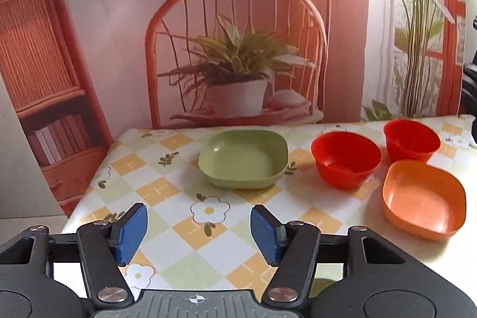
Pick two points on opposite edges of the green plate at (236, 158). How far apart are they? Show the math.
Real size ≈ 15.2 cm
Edge pixels: (199, 158), (288, 158)
Size in pixels = 288 − 199 = 89 px
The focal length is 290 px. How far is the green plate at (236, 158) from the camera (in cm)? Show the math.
Depth = focal length × real size / size in pixels = 290 × 15.2 / 89 = 49.5 cm
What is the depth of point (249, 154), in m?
0.531
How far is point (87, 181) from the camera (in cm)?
77.0
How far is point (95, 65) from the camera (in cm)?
60.8
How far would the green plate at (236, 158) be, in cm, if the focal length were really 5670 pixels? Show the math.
Depth = focal length × real size / size in pixels = 5670 × 15.2 / 89 = 968.4 cm
